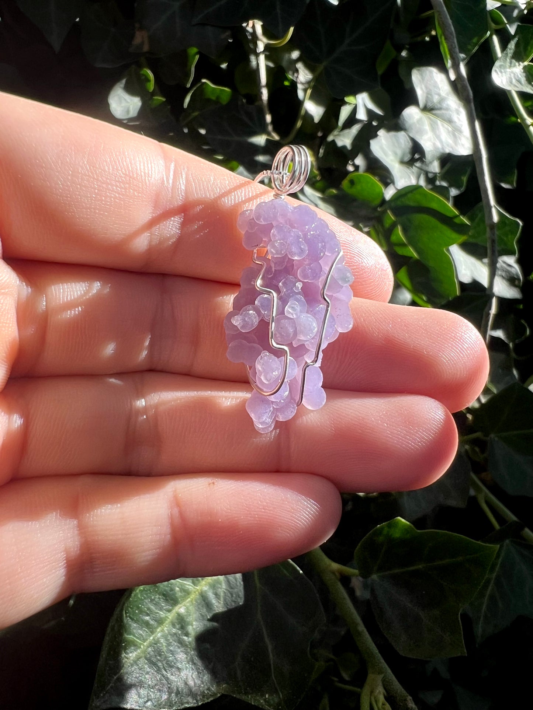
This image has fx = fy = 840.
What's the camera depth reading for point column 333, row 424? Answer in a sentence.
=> The camera's distance to point column 333, row 424 comes out to 138 mm.
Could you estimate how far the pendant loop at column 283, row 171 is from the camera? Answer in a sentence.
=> The distance between the lens and the pendant loop at column 283, row 171 is 141 mm.
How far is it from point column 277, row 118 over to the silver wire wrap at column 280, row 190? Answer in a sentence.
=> The straight-line distance between point column 277, row 118 and the silver wire wrap at column 280, row 190 is 22 mm.
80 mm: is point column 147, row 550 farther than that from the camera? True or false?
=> True
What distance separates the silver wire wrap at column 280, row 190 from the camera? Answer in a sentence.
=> The camera depth at the silver wire wrap at column 280, row 190 is 140 mm.
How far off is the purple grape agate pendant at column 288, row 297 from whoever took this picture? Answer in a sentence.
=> Measured from the camera, the purple grape agate pendant at column 288, row 297 is 135 mm away.
